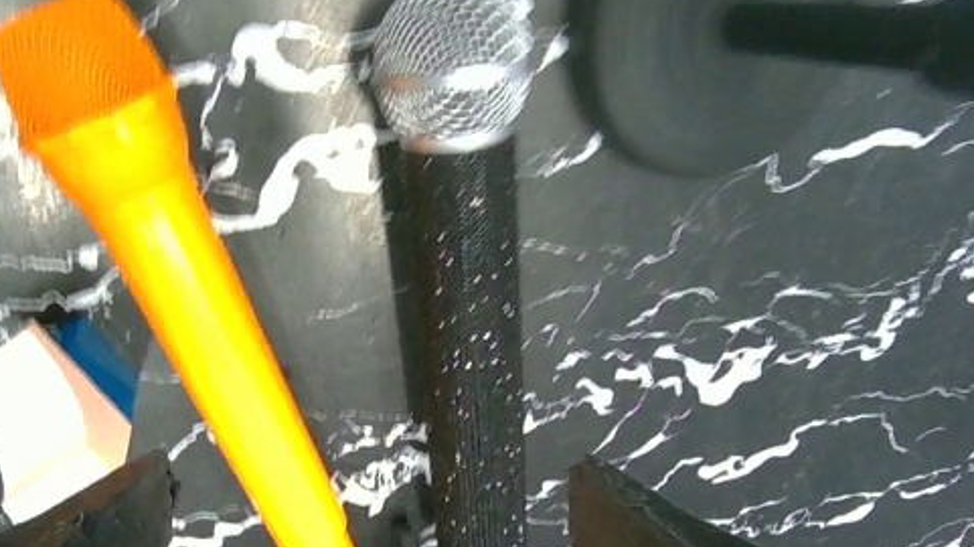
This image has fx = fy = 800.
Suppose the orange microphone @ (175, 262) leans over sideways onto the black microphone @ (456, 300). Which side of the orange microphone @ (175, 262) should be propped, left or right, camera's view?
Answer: right
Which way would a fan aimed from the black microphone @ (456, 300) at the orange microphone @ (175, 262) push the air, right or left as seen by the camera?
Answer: left
